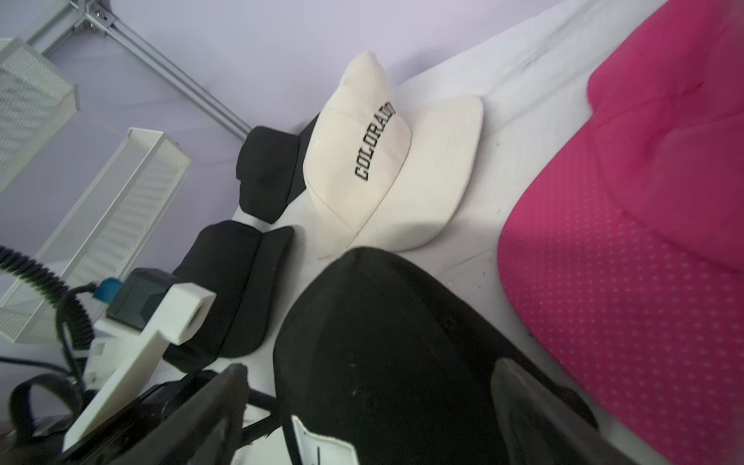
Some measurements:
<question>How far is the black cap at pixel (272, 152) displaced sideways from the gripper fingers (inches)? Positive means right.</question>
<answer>-6.8</answer>
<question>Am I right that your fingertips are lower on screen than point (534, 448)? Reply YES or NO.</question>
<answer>NO.</answer>
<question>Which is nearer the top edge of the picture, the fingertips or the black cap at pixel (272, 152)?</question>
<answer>The black cap at pixel (272, 152).</answer>
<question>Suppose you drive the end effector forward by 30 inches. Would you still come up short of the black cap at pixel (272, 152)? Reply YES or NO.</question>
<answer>NO.</answer>
